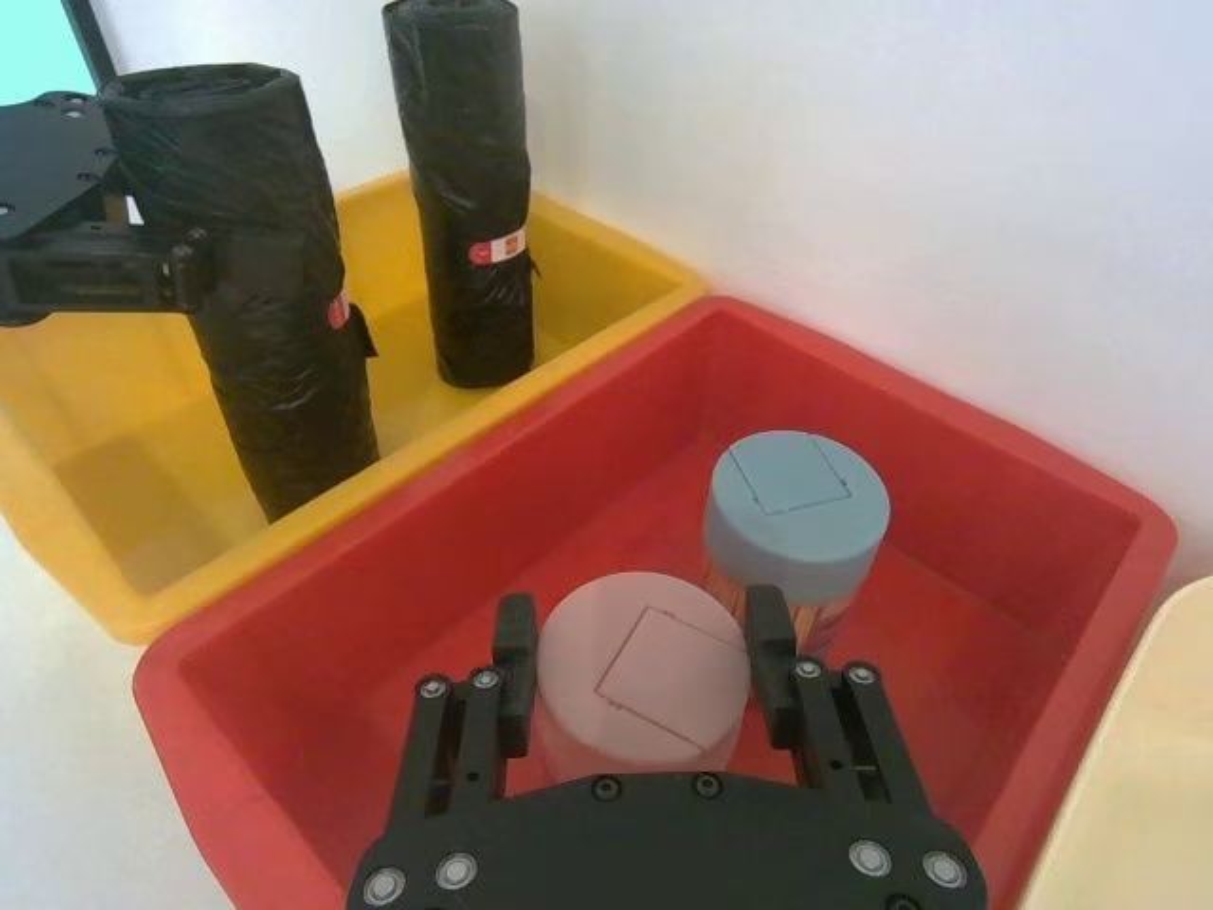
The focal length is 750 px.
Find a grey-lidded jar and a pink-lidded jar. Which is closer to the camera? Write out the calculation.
Grey-lidded jar: pixel (796, 503), depth ≈ 20.0 cm
Pink-lidded jar: pixel (633, 692), depth ≈ 15.2 cm
Comparison: 15.2 < 20.0
Answer: pink-lidded jar
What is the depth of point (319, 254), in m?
0.210
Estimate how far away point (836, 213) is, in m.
0.259
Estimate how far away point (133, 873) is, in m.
0.207
